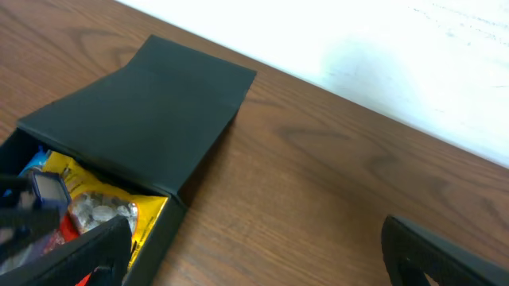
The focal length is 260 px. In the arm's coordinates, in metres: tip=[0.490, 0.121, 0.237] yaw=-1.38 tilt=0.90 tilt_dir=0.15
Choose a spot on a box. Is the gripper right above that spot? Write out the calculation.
Box: pixel (138, 125)
Going straight down, the gripper lands at: (242, 261)
Error right in the picture ≈ -0.134 m
Error up in the picture ≈ 0.150 m
Picture right, in the arm's axes = (cos(yaw), sin(yaw)) = (cos(-1.38), sin(-1.38)) = (0.190, -0.982)
Picture up, in the arm's axes = (-sin(yaw), cos(yaw)) = (0.982, 0.190)
Move = error right × picture right + error up × picture up = -0.134 × (0.190, -0.982) + 0.150 × (0.982, 0.190) = (0.122, 0.160) m
Goal = tip + move = (0.490, 0.121) + (0.122, 0.160) = (0.612, 0.281) m
Length of the move = √(0.122² + 0.160²) = 0.201 m
Lined up (within 0.02 m)? 0.201 ≥ 0.02, so no
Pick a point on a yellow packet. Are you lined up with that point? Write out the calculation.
Yellow packet: pixel (101, 201)
Going straight down, the gripper lands at: (242, 261)
Error right in the picture ≈ -0.155 m
Error up in the picture ≈ 0.054 m
Picture right, in the arm's axes = (cos(yaw), sin(yaw)) = (cos(-1.38), sin(-1.38)) = (0.190, -0.982)
Picture up, in the arm's axes = (-sin(yaw), cos(yaw)) = (0.982, 0.190)
Move = error right × picture right + error up × picture up = -0.155 × (0.190, -0.982) + 0.054 × (0.982, 0.190) = (0.024, 0.162) m
Goal = tip + move = (0.490, 0.121) + (0.024, 0.162) = (0.514, 0.283) m
Length of the move = √(0.024² + 0.162²) = 0.164 m
Lined up (within 0.02 m)? 0.164 ≥ 0.02, so no
